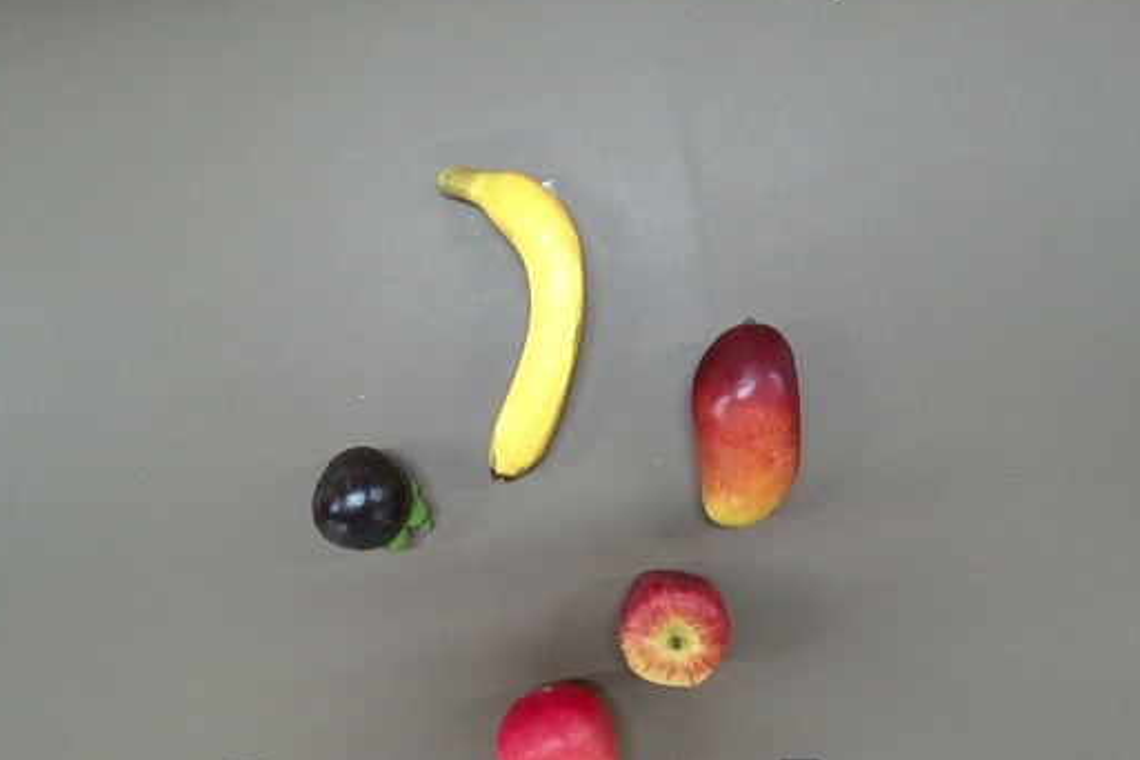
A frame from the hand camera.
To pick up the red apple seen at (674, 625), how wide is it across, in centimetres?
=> Roughly 6.5 centimetres
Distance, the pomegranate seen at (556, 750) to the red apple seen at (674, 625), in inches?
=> Roughly 4.1 inches
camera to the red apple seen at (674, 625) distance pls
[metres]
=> Roughly 0.498 metres
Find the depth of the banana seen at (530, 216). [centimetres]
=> Roughly 50.4 centimetres
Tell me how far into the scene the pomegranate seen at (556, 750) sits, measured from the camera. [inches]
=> Roughly 20.2 inches
